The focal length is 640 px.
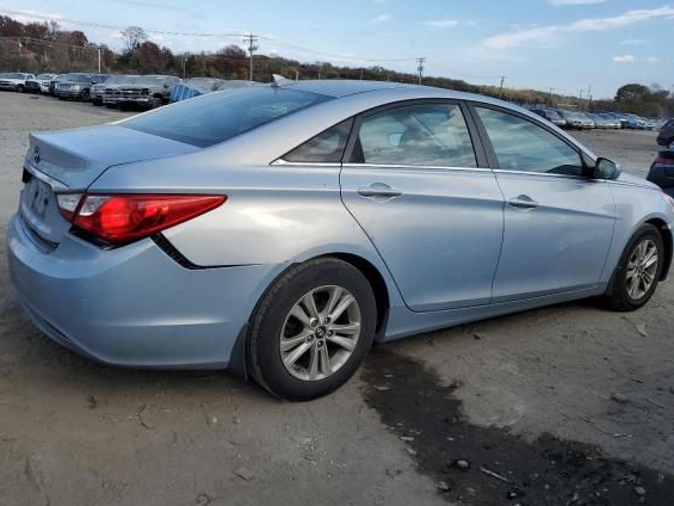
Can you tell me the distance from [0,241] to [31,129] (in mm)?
11835

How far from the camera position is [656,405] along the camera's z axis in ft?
11.1

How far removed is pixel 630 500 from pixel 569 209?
1.98 metres

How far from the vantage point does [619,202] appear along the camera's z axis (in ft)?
14.6

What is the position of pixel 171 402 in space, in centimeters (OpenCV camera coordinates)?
(-79, 72, 312)

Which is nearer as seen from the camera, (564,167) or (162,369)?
(162,369)

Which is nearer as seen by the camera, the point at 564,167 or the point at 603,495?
the point at 603,495

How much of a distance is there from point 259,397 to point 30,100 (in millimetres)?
33195

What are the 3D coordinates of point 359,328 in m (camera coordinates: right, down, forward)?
(0.11, 0.38, 3.24)

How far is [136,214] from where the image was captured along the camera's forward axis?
8.53 feet

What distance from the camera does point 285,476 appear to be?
2.62 m

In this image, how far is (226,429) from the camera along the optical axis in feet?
9.61

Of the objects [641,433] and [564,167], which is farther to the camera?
[564,167]

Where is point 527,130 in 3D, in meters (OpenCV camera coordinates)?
(1.22, -0.78, 4.07)

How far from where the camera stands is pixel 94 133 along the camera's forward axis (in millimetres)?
3353

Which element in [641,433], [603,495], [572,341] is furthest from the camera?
[572,341]

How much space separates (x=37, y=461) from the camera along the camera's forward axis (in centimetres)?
261

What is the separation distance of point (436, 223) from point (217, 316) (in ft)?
4.19

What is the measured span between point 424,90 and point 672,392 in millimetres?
2179

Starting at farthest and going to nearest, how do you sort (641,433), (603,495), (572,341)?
(572,341)
(641,433)
(603,495)

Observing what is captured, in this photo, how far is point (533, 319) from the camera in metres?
4.57

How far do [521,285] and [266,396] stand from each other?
5.66 feet

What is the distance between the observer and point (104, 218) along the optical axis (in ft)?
8.55
